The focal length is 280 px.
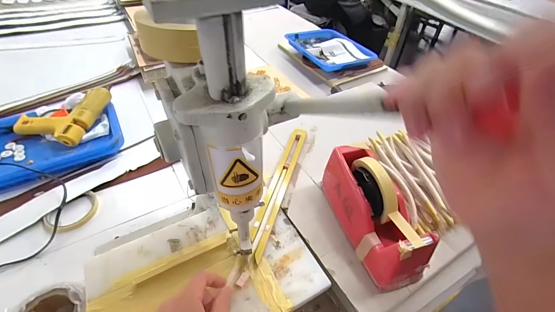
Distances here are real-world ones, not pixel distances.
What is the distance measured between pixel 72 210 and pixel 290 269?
42.1cm

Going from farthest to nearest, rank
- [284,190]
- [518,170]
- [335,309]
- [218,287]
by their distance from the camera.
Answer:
[284,190]
[335,309]
[218,287]
[518,170]

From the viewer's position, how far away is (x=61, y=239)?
1.575 ft

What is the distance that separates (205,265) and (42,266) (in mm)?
274

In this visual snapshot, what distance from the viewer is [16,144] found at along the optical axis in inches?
23.92

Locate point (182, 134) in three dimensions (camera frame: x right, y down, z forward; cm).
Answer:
(-8.0, -1.8, 23.4)

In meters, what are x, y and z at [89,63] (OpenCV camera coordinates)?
(-0.709, -0.348, 1.043)

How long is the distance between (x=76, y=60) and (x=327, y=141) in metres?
1.014

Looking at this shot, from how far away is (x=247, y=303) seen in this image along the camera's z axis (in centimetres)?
36.6

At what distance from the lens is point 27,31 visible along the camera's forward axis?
1058 millimetres

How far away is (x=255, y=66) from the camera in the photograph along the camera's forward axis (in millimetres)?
934

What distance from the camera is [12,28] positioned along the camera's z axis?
1.079m

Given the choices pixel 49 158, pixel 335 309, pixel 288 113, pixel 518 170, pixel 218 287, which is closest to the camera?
pixel 518 170

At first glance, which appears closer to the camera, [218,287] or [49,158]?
[218,287]

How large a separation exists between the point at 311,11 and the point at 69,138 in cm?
175.1

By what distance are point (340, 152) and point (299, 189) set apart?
0.362ft

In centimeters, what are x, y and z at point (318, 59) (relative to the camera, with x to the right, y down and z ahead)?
(12.7, -29.7, 85.1)

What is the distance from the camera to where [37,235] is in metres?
0.479

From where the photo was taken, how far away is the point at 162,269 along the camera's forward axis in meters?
0.385

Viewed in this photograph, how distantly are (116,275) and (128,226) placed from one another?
14.1 cm

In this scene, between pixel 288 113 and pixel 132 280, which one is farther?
pixel 132 280

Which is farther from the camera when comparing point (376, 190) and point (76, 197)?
point (76, 197)

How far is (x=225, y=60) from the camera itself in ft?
0.655
